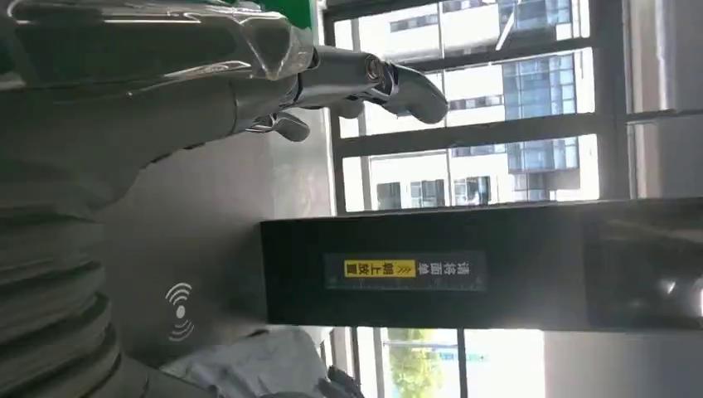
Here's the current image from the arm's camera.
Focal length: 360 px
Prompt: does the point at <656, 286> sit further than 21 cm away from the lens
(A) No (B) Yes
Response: (B)

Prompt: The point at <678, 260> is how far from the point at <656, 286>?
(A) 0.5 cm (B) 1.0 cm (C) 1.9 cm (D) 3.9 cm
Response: (D)

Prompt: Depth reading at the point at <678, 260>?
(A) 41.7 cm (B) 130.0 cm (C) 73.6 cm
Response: (A)

